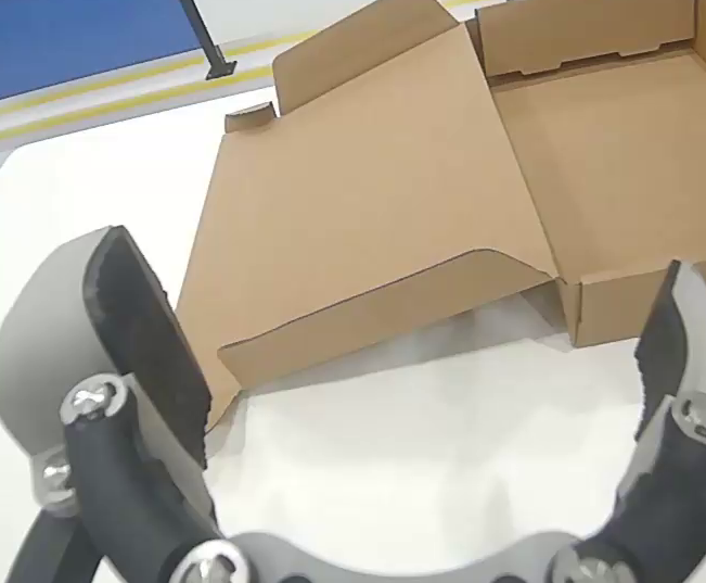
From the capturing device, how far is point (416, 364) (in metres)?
0.332

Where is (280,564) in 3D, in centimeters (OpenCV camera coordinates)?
(-0.9, 3.3, 6.8)

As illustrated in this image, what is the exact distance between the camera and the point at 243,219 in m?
0.440

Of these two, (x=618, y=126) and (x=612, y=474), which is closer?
(x=612, y=474)

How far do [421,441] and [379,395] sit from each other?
0.039 m

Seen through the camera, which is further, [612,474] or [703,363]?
[612,474]

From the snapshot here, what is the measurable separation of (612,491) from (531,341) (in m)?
0.093

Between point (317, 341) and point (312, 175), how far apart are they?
18.6 centimetres

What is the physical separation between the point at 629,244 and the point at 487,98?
0.483 feet

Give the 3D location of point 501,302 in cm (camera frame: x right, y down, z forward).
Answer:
(9.8, 0.8, 34.0)

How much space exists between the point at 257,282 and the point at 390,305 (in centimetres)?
14.4

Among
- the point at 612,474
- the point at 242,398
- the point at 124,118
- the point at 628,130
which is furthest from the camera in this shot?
the point at 124,118

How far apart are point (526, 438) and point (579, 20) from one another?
38.6 cm

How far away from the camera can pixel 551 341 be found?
315 mm

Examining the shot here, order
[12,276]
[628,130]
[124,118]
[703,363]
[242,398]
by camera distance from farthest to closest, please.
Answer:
[124,118], [12,276], [628,130], [242,398], [703,363]

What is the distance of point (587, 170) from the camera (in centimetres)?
38.5

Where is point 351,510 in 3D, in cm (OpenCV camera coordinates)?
(0.0, 11.7, 29.2)

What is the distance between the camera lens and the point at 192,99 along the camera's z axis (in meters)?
2.313

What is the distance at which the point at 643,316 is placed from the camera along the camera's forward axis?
0.283 meters

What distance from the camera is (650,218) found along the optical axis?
1.129ft

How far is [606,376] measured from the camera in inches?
11.55

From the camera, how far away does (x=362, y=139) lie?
0.425 m

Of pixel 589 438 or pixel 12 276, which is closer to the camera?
pixel 589 438
